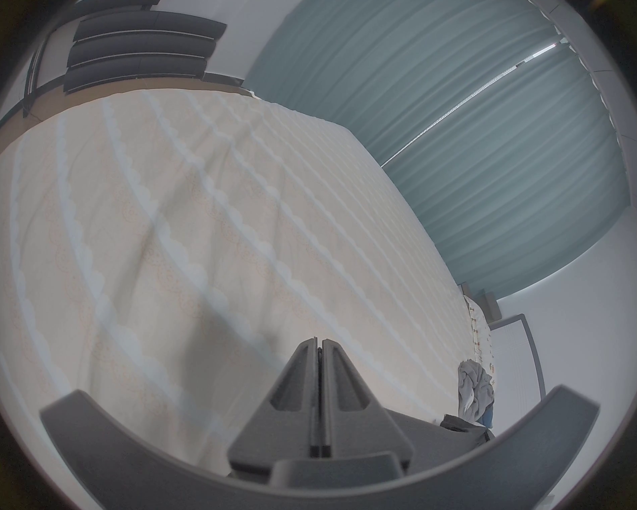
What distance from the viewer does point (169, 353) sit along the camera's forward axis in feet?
0.306

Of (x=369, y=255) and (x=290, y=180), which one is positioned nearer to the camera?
(x=290, y=180)

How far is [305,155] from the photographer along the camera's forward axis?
361mm

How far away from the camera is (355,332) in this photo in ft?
0.739

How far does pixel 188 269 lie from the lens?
129 mm

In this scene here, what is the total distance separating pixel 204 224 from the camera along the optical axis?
15.5 cm

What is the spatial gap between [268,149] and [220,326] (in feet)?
0.971

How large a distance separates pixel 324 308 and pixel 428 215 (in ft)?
4.811

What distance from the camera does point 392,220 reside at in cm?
56.6

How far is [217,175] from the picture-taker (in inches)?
7.45

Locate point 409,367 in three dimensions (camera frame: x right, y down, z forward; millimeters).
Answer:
(172, 214, 272)

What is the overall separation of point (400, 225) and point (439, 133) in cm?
104.3

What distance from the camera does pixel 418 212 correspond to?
1.316m

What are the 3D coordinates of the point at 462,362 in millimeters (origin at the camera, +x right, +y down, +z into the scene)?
(562, 421, 488)

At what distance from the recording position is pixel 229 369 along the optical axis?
0.117m

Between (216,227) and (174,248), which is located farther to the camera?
(216,227)

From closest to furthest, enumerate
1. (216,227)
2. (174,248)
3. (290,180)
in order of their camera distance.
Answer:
1. (174,248)
2. (216,227)
3. (290,180)

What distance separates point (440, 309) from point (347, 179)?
1.777 feet

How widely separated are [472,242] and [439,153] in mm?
806

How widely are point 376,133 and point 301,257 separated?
1.431m

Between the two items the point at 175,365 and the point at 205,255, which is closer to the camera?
the point at 175,365

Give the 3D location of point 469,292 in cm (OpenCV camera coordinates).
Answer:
(143.3, 35.7, 130.8)

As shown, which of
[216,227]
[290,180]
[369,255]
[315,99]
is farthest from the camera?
[315,99]
